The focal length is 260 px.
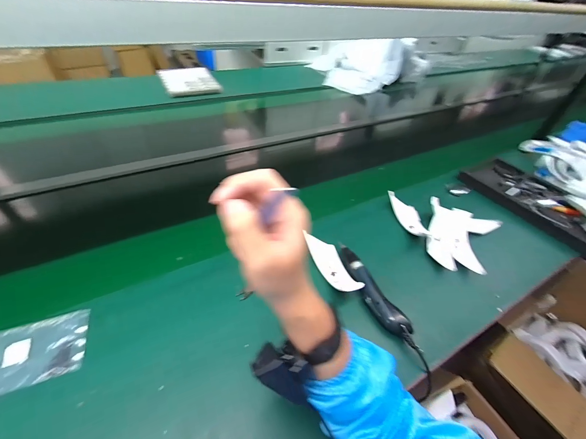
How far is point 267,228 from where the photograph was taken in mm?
207

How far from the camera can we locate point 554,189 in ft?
3.052

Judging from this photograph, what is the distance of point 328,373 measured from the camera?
0.278 meters

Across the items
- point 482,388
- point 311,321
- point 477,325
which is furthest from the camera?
point 482,388

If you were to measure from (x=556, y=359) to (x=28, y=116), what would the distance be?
8.038 ft

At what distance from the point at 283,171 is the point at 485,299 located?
140.7cm

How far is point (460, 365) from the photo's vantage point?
1045 mm

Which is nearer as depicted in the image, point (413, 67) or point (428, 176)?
point (428, 176)

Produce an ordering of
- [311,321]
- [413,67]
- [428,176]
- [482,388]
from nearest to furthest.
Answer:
[311,321]
[428,176]
[482,388]
[413,67]

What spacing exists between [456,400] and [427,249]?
60.3cm

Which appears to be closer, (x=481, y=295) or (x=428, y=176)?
(x=481, y=295)

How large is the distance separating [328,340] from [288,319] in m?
0.052

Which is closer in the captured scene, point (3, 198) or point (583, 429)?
point (583, 429)

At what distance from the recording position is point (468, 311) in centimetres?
58.6

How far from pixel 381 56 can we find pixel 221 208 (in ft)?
5.801

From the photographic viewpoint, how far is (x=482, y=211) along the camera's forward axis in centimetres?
85.9

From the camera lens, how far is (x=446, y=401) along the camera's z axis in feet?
2.797

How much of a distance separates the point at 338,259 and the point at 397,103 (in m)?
1.660

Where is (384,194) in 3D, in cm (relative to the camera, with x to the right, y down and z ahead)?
(26.1, -7.2, 75.0)

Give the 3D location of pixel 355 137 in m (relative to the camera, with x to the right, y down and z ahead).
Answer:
(0.519, -0.684, 2.189)

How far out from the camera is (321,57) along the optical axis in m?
1.610

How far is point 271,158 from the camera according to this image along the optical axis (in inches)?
67.60

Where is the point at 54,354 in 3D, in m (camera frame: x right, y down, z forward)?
(-0.375, 0.213, 0.413)
